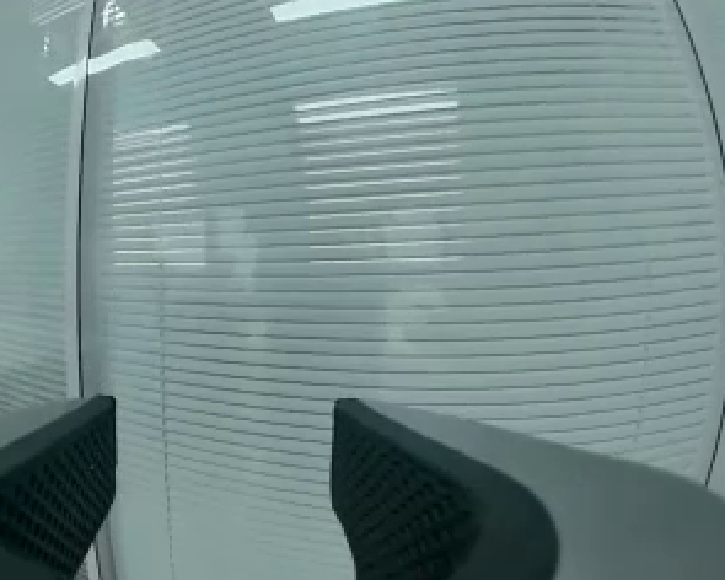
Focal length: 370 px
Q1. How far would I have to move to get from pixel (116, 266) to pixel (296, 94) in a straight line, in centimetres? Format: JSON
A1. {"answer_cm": 39.2}

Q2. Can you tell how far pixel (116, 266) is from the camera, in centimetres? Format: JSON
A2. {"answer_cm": 50.4}

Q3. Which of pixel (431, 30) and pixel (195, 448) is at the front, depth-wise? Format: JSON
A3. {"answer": "pixel (431, 30)"}

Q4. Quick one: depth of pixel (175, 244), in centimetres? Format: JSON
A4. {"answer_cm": 49.6}

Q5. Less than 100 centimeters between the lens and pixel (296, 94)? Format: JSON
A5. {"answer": true}

